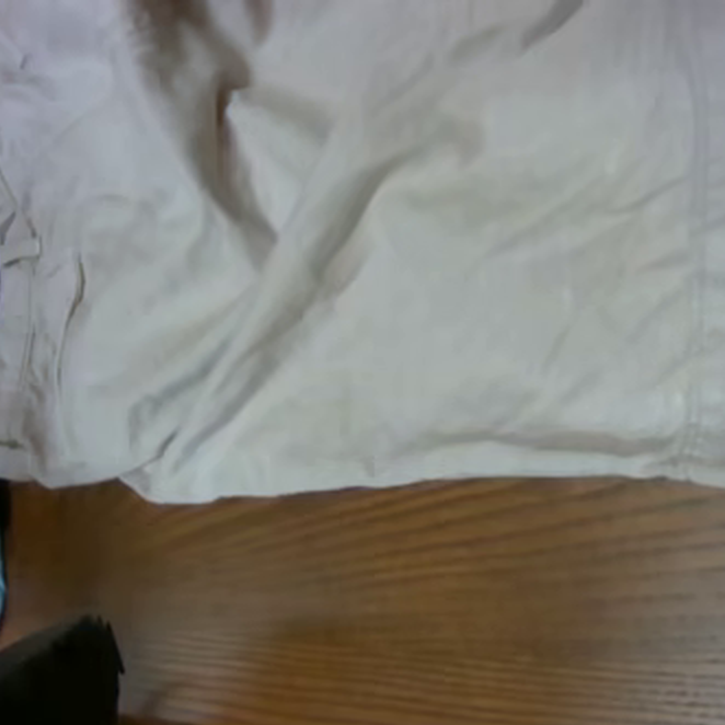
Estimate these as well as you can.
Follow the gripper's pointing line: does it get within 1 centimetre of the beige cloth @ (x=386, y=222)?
Nope.

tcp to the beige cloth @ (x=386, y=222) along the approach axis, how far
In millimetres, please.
Around 252 millimetres forward.

